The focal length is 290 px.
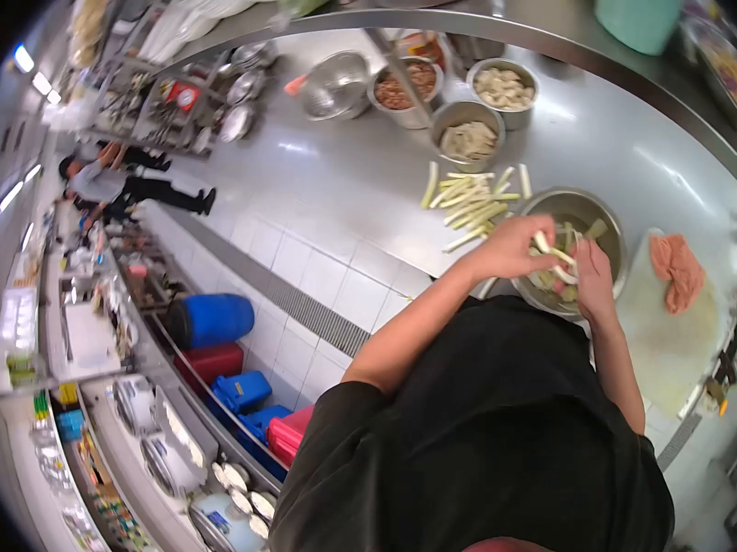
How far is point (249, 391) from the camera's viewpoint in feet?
6.128

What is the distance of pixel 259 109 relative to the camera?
3.101 ft

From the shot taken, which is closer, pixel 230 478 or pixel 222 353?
pixel 230 478

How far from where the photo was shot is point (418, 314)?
14.89 inches

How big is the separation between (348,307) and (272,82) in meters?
1.342

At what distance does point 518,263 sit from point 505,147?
0.361 metres

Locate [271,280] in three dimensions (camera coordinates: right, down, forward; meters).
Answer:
(-0.711, 0.029, 2.008)

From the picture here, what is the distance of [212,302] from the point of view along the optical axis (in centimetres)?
177.2

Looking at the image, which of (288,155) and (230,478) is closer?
(230,478)

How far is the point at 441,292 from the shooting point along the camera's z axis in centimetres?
37.7

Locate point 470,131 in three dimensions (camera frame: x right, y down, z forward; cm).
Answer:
(23.4, -34.4, 57.8)

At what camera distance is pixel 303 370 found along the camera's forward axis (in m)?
1.913

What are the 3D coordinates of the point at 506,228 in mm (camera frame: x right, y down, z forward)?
(184, -65, 348)

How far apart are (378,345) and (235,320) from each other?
6.215 ft

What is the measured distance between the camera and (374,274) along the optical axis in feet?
5.520

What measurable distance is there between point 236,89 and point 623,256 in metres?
1.388

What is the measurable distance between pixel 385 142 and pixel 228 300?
1.692 m

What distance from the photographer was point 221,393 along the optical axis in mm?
1682

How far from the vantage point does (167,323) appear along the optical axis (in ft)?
5.408

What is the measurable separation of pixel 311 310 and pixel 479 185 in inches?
59.13
